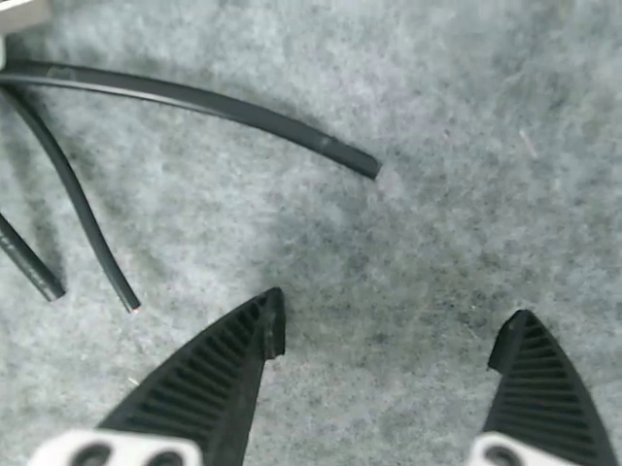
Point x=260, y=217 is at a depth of 4.5 inches.
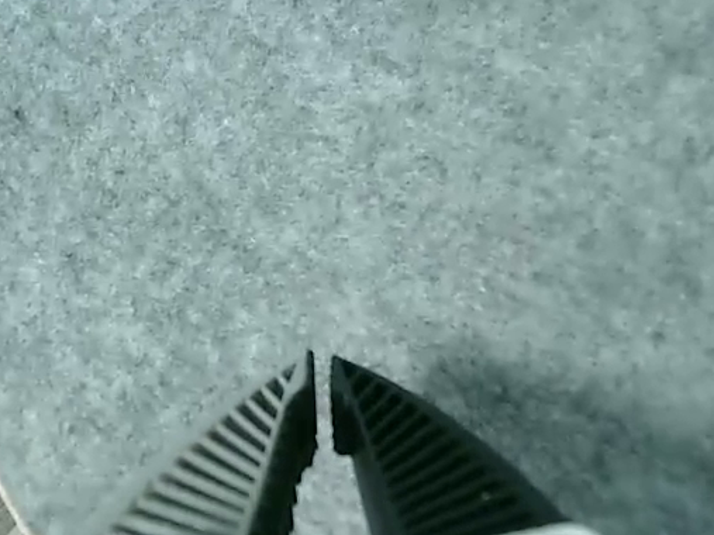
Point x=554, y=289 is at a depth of 6.0 inches.
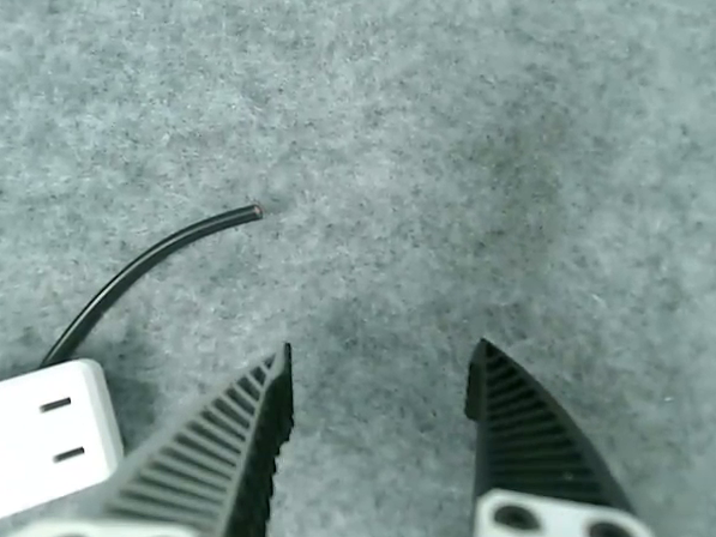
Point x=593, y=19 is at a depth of 6.1 inches.
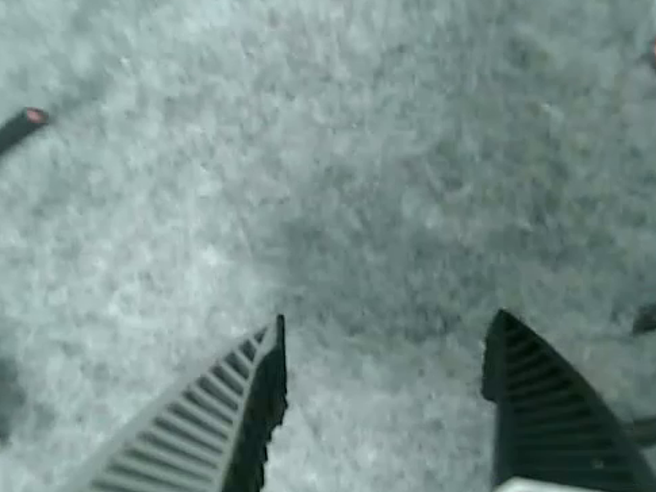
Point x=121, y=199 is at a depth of 5.0 inches.
